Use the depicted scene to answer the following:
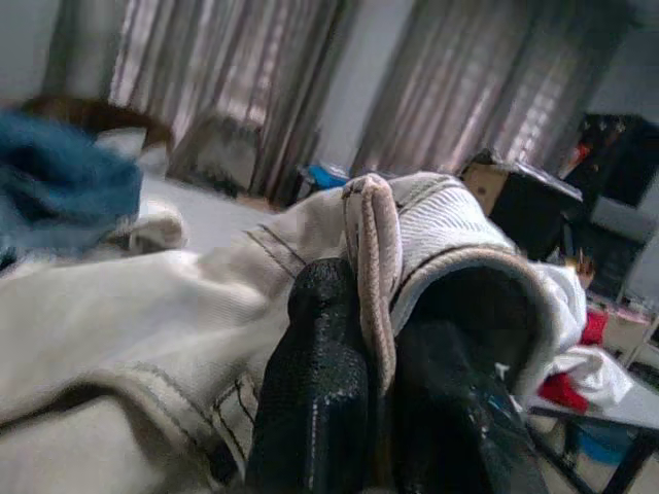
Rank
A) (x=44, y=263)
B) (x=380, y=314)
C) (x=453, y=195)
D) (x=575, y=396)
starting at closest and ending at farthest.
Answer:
1. (x=380, y=314)
2. (x=453, y=195)
3. (x=44, y=263)
4. (x=575, y=396)

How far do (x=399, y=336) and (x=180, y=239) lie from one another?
0.497 meters

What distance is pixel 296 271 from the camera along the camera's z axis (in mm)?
119

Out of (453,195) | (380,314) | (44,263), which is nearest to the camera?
(380,314)

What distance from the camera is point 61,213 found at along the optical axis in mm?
414

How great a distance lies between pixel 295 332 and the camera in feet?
0.220

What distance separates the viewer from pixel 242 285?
126 mm

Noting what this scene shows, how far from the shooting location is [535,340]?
7.9 centimetres

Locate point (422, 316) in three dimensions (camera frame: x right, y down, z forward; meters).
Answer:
(0.015, 0.011, 0.070)

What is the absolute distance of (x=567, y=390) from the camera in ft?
1.917

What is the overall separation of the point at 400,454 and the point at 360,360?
1.6cm

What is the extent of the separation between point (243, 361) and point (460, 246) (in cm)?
5.5

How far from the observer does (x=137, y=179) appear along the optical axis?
0.504 meters

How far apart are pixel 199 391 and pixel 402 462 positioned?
1.93 inches

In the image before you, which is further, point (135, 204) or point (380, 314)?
point (135, 204)

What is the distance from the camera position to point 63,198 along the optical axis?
416mm

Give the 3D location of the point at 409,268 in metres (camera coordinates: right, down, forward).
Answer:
(0.014, 0.003, 0.072)

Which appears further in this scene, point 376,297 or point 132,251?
point 132,251

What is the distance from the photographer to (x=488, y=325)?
8.3cm

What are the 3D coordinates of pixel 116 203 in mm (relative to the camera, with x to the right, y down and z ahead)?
(-241, -52, 469)

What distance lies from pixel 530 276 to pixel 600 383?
2.143ft
